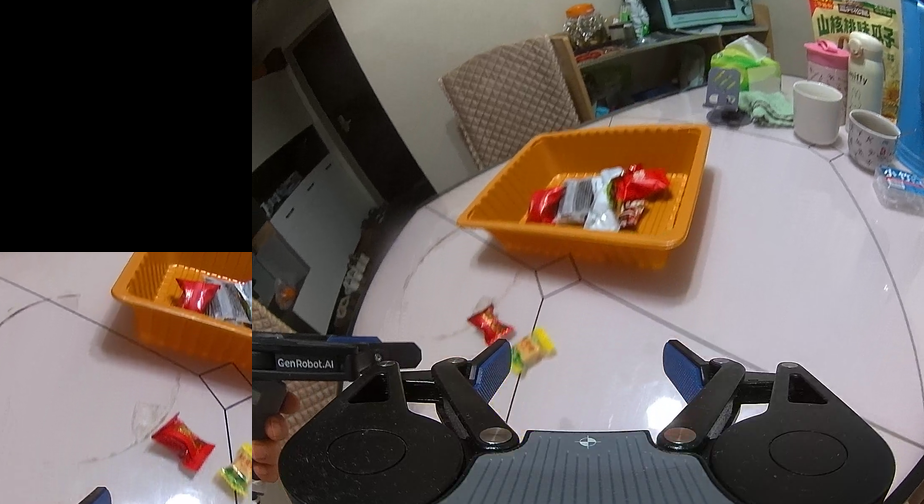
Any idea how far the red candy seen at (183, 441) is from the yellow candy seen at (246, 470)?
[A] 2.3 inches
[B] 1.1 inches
A
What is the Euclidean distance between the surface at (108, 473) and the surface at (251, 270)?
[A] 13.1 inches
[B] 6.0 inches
A
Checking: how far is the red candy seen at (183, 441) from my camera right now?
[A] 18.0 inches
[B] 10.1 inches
B
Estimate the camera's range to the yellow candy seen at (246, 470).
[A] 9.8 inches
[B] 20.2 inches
A
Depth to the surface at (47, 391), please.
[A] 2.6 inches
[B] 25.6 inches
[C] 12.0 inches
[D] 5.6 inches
C
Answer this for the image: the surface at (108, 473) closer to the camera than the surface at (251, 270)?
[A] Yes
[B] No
A
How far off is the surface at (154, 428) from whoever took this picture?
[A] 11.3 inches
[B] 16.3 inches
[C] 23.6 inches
A
